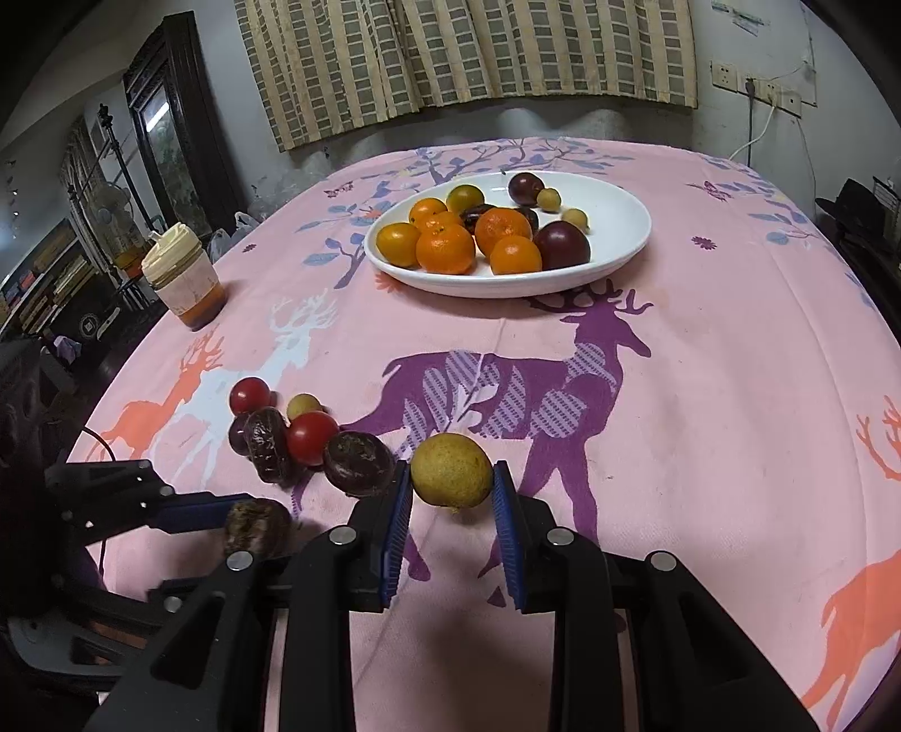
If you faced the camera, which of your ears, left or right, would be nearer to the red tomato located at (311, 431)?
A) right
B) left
A)
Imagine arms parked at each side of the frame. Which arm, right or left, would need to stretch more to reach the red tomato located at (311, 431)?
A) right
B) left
A)
